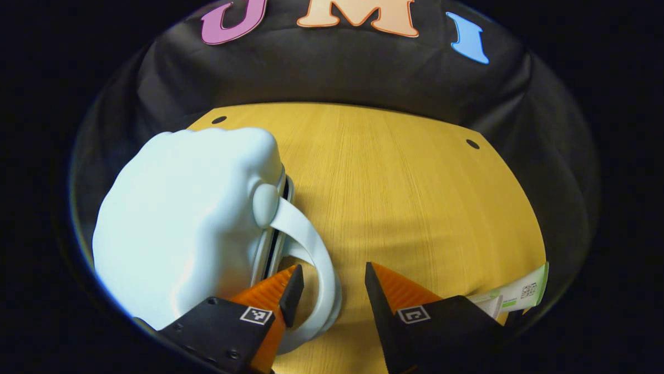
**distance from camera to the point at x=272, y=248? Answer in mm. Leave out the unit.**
151

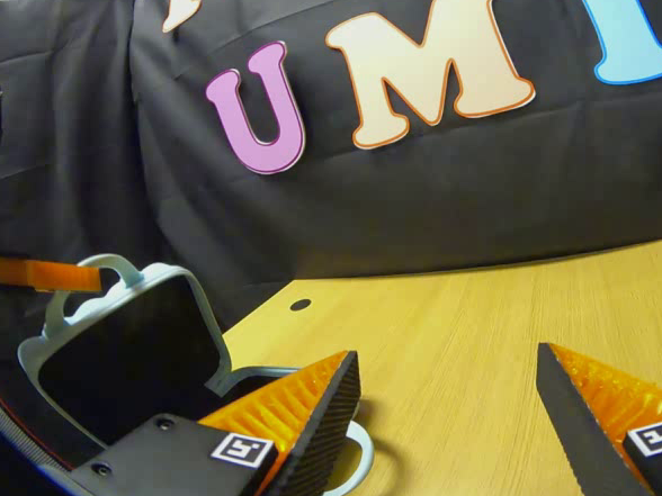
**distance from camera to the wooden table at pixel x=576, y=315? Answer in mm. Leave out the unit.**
460

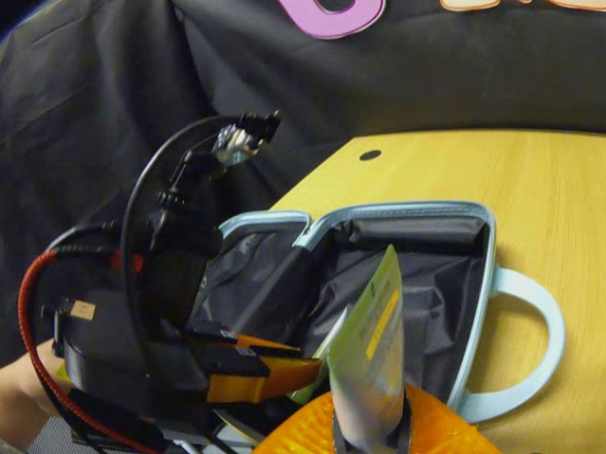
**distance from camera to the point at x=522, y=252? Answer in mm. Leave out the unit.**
299

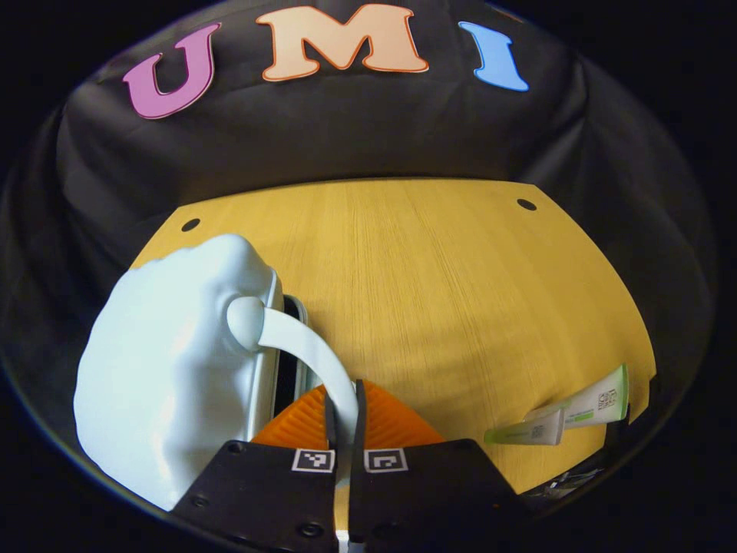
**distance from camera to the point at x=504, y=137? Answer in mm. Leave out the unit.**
463

